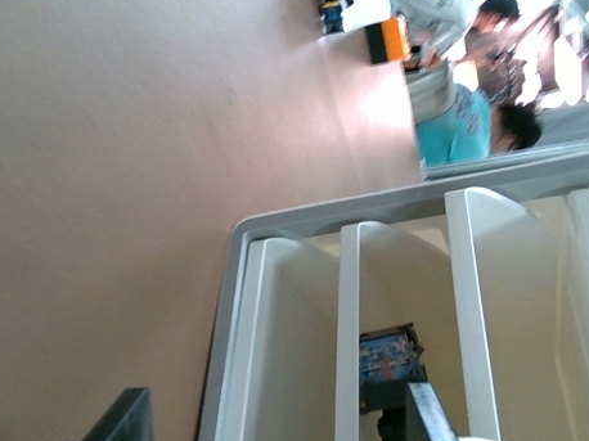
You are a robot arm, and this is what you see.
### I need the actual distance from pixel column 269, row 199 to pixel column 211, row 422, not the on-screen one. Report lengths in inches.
7.5 in

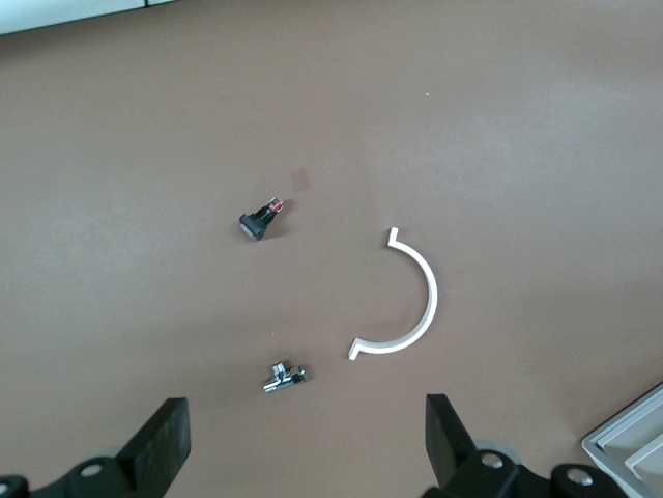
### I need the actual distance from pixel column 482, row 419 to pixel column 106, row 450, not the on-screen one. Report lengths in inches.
22.0 in

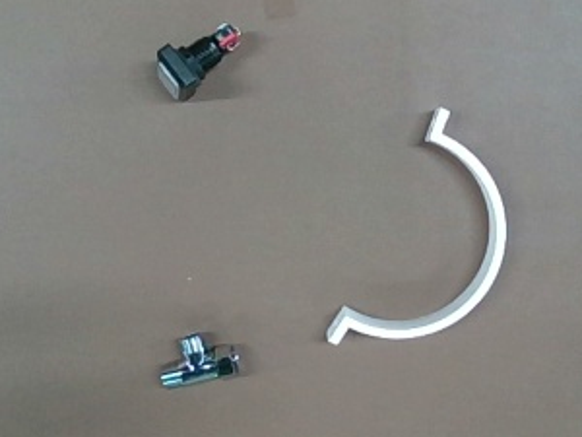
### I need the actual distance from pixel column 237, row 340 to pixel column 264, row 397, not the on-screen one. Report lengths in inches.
1.9 in

